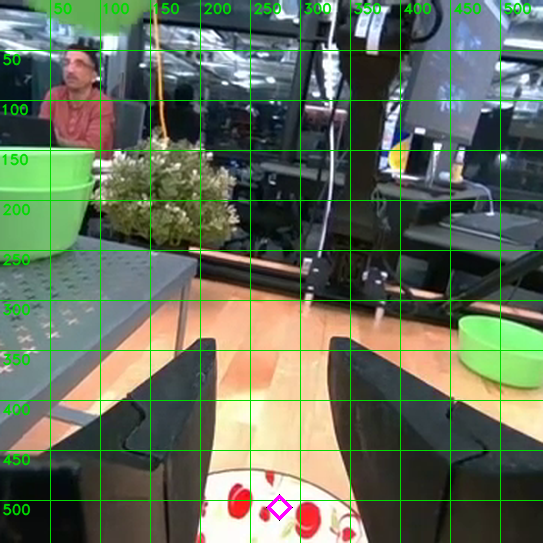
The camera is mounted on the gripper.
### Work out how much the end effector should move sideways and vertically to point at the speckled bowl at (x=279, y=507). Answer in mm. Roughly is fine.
The move is 21 millimeters right and 147 millimeters down.

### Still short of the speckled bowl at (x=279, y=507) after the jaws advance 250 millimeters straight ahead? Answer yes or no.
no

